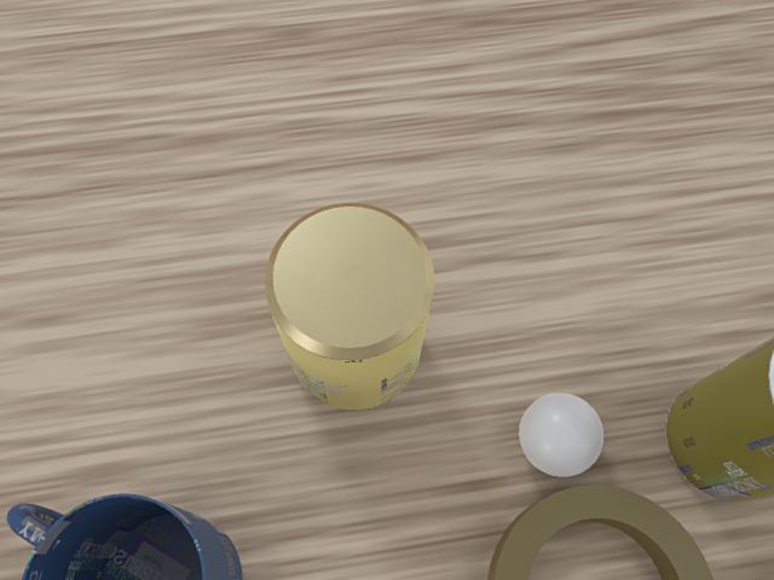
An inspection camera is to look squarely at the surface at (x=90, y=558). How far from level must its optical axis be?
around 1°
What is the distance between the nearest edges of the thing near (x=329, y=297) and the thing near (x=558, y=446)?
around 0.062 metres
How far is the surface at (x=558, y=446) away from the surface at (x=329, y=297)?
around 0.140 metres
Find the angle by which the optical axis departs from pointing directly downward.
around 21°
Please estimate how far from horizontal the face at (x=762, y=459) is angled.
around 90°
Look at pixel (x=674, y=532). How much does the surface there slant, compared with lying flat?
around 0°
